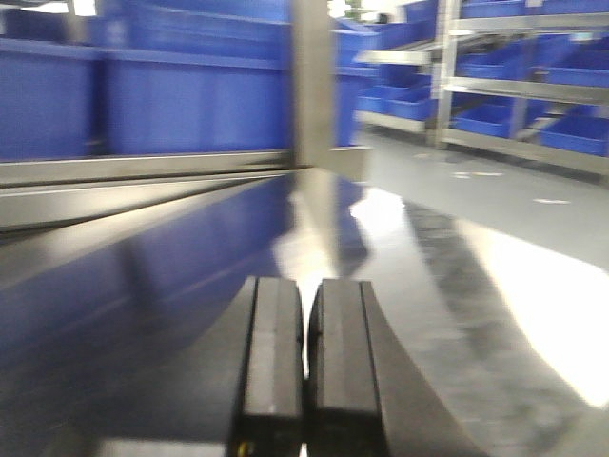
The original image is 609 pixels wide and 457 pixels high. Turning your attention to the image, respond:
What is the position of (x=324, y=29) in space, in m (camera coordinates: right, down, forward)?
(0.048, -0.276, 0.730)

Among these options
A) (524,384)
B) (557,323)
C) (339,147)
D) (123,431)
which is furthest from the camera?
(339,147)

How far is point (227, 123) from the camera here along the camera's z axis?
0.749 meters

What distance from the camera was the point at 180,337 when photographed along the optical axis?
349mm

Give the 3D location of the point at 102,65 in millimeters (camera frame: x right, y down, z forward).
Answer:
(-268, -201, 666)

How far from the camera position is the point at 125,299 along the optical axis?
0.403m

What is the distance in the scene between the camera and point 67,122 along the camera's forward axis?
0.648 m

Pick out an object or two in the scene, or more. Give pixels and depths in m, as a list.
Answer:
- tabletop [495, 287]: 0.412 m
- steel bench [428, 258]: 0.469 m

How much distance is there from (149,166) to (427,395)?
2.131 ft

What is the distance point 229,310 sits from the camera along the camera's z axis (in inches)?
3.95

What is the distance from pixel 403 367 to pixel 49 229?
0.596 m

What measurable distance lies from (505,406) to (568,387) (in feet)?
0.159

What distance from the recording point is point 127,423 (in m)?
0.063

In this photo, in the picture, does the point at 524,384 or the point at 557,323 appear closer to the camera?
the point at 524,384

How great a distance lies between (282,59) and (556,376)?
613 millimetres

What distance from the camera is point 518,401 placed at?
286 mm

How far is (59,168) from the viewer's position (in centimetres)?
61.9

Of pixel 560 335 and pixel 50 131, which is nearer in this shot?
pixel 560 335
